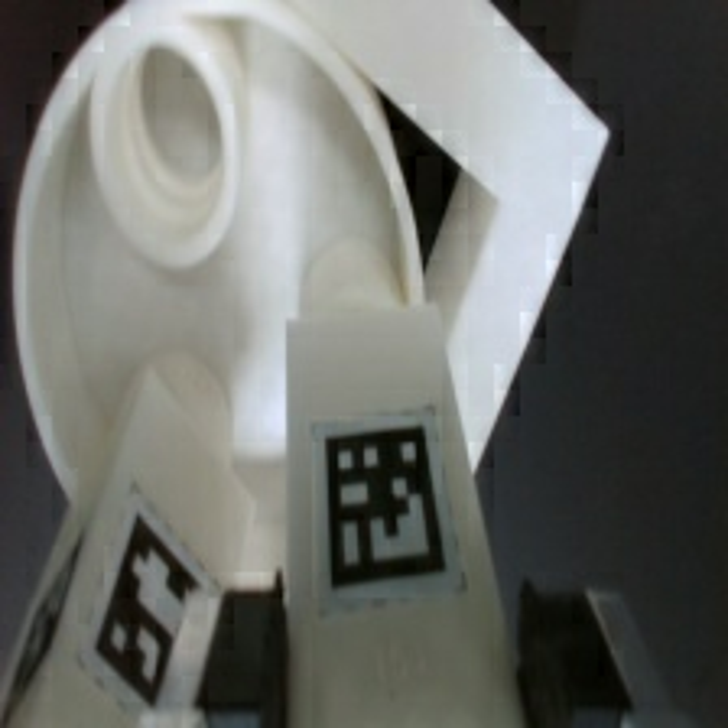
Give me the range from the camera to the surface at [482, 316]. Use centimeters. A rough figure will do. 14 cm
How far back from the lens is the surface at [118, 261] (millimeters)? 147 mm
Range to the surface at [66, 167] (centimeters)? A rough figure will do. 14 cm
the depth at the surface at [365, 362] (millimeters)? 93 mm
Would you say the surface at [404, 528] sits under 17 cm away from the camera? Yes
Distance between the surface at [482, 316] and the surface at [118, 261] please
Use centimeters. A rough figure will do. 10 cm
